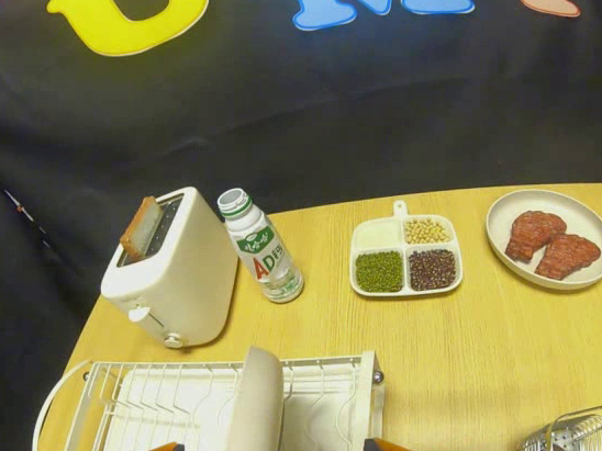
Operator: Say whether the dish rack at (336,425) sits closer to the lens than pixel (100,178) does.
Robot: yes
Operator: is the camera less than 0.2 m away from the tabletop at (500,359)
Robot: no
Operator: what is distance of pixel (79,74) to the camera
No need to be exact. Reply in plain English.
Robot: Roughly 0.55 m from the viewpoint.
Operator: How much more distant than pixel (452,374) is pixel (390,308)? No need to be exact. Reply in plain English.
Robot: Roughly 0.10 m farther from the camera.
